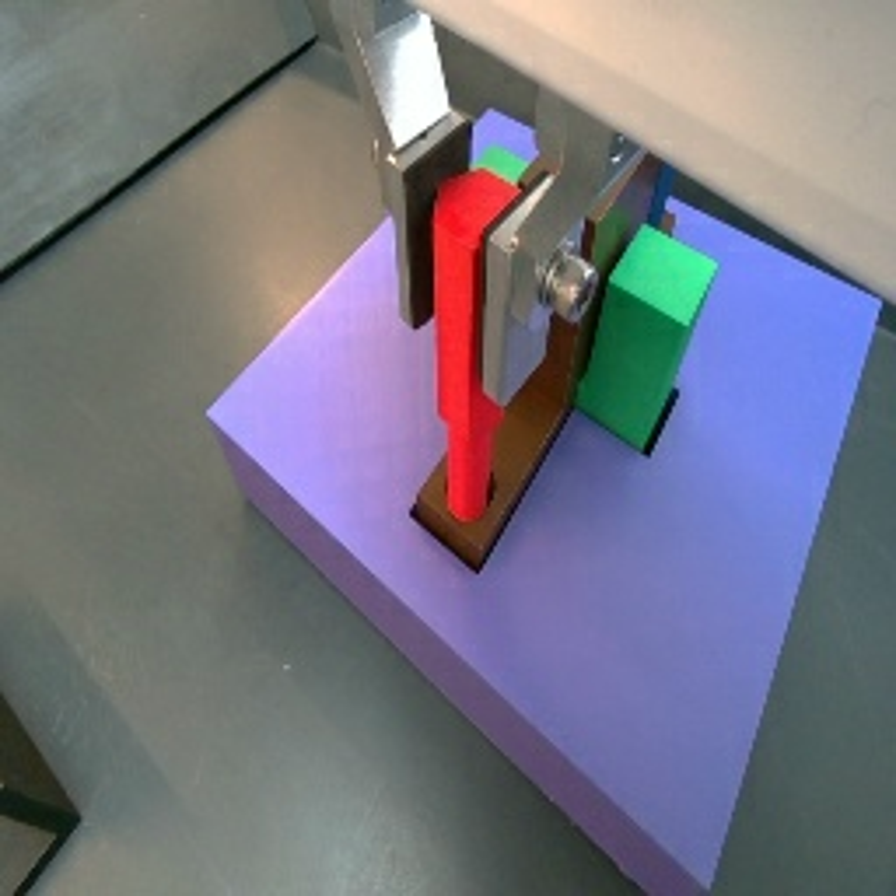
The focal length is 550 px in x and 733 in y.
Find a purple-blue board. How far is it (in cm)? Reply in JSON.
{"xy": [621, 638], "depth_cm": 19.2}
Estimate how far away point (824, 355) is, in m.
0.248
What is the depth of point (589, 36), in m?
0.070
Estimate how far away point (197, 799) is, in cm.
22.1
